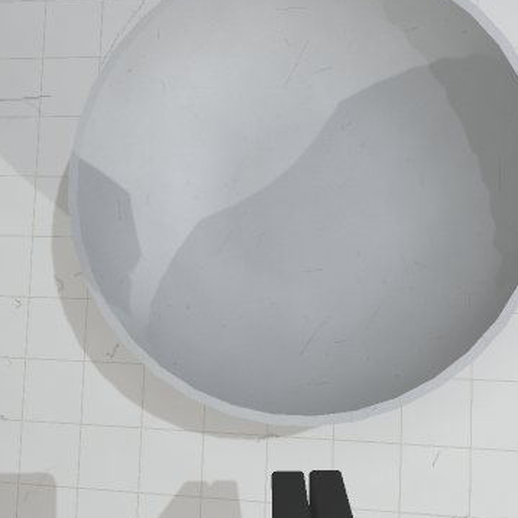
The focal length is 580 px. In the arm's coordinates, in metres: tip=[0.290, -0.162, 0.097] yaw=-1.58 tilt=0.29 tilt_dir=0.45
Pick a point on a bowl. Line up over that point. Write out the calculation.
Bowl: pixel (311, 185)
Spot straight below the gripper: (315, 443)
Gap right in the image ≈ 0.001 m
Gap up in the image ≈ 0.092 m
Image right, in the arm's axes = (cos(yaw), sin(yaw)) = (cos(-1.58), sin(-1.58)) = (-0.009, -1.000)
Image up, in the arm's axes = (-sin(yaw), cos(yaw)) = (1.000, -0.009)
Move = gap right · image right + gap up · image up = 0.001 · (-0.009, -1.000) + 0.092 · (1.000, -0.009) = (0.092, -0.002) m
Goal = tip + move = (0.290, -0.162) + (0.092, -0.002) = (0.382, -0.164) m
Length of the move = √(0.092² + (-0.002)²) = 0.092 m
Lined up to begin with (within 0.02 m)? 0.092 ≥ 0.02, so no
